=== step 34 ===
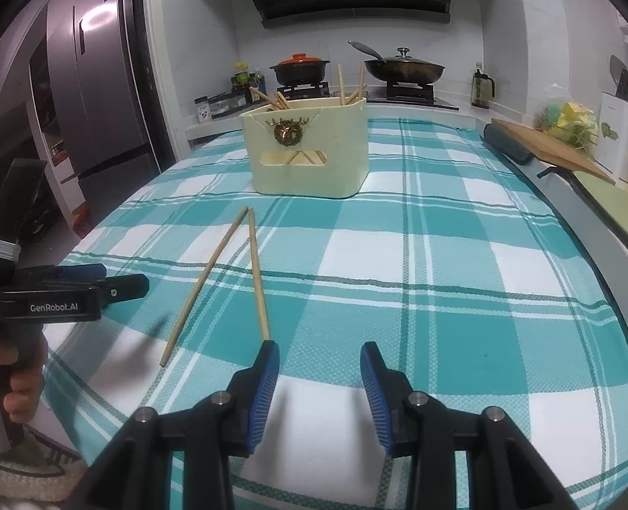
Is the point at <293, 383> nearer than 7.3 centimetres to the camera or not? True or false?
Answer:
False.
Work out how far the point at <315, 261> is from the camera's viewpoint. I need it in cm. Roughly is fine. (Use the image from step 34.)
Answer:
25 centimetres.
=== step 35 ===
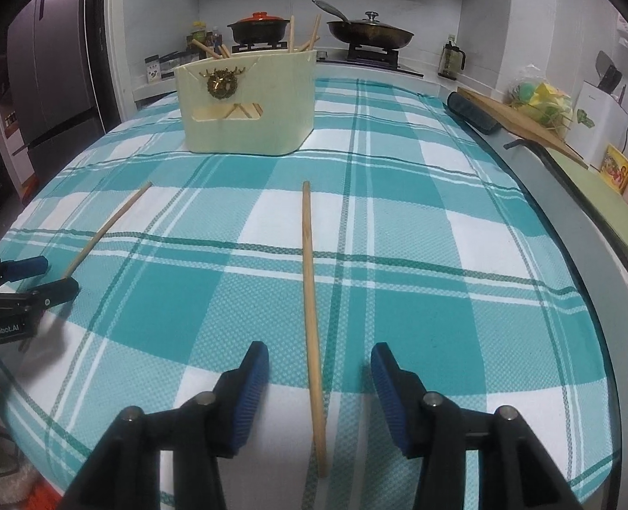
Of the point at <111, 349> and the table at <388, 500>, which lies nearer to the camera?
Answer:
The table at <388, 500>.
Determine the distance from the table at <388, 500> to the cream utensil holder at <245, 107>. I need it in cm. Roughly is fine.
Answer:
35 centimetres.
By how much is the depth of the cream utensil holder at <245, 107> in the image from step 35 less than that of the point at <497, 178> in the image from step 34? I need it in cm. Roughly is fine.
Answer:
12 centimetres.
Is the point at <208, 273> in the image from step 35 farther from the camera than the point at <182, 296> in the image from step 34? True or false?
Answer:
False.
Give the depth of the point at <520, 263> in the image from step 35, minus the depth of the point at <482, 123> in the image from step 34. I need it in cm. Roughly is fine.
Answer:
-38 centimetres.
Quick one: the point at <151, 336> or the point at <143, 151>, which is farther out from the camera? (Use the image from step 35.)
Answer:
The point at <143, 151>.
